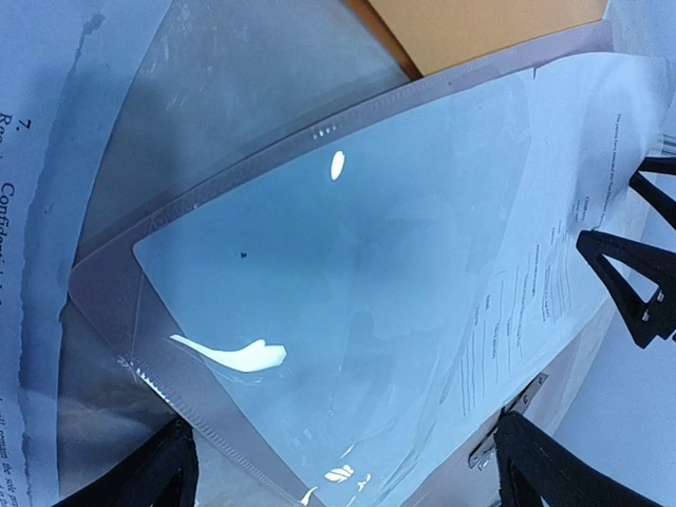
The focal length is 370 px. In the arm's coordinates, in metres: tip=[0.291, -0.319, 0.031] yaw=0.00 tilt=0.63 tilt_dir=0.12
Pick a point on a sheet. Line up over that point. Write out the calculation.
Sheet: pixel (71, 57)
Spot straight below the gripper: (296, 390)
Offset right in the picture ≈ -0.044 m
Offset up in the picture ≈ 0.099 m
Picture right, in the arm's axes = (cos(yaw), sin(yaw)) = (cos(0.00), sin(0.00)) = (1.000, 0.000)
Picture up, in the arm's axes = (-sin(yaw), cos(yaw)) = (0.000, 1.000)
Move = offset right * picture right + offset up * picture up = -0.044 * (1.000, 0.000) + 0.099 * (0.000, 1.000) = (-0.044, 0.099) m
Goal = tip + move = (0.291, -0.319) + (-0.044, 0.099) = (0.247, -0.220) m
Length of the move = sqrt((-0.044)^2 + 0.099^2) = 0.108 m
Already lined up (within 0.02 m)? 0.108 >= 0.02, so no
